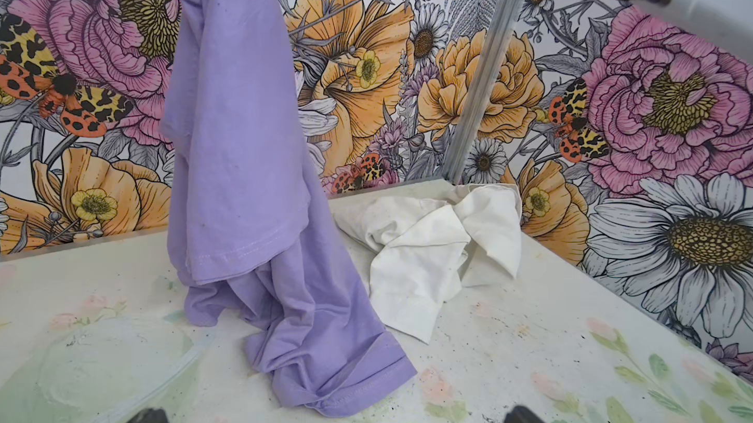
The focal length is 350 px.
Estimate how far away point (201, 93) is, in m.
0.274
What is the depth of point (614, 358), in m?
0.522
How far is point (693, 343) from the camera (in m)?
0.630
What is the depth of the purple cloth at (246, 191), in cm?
31.4
